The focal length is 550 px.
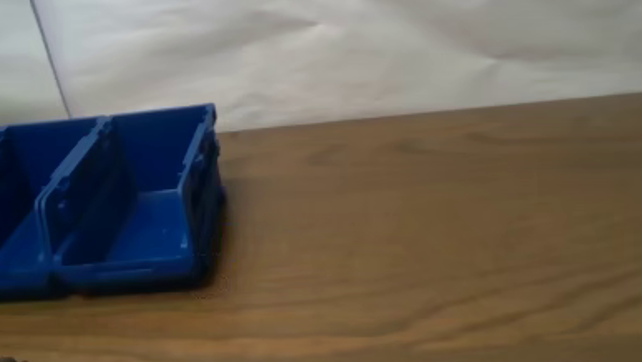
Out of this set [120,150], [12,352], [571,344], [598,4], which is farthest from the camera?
[598,4]

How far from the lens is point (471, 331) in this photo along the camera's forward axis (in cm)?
33.0

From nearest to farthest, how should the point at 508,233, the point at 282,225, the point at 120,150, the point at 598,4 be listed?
1. the point at 508,233
2. the point at 282,225
3. the point at 120,150
4. the point at 598,4

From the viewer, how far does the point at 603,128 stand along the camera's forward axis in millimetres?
552

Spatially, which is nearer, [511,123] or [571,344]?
[571,344]

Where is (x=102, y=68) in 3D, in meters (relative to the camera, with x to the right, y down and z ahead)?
(-0.239, -0.122, 0.582)

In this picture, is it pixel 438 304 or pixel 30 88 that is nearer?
pixel 438 304

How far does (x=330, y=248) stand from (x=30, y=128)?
292 mm

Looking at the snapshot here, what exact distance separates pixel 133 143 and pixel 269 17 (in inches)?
7.61

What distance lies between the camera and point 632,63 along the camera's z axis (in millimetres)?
595

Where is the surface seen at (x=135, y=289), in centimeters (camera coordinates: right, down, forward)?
(-13.6, 8.0, 38.8)

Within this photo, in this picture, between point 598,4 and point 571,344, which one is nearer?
point 571,344

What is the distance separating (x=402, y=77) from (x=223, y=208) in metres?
0.251

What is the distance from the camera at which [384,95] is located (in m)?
0.606

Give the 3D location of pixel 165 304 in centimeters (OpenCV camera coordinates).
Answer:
(-10.9, 8.7, 37.2)

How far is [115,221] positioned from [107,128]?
8.0 cm

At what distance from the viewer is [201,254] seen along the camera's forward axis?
377mm

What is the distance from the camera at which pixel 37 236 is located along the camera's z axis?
45.3 centimetres

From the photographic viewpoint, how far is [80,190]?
0.398m

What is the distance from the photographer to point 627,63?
1.953 feet

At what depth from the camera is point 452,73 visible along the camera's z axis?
59.6cm

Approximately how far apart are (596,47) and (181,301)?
0.492 metres
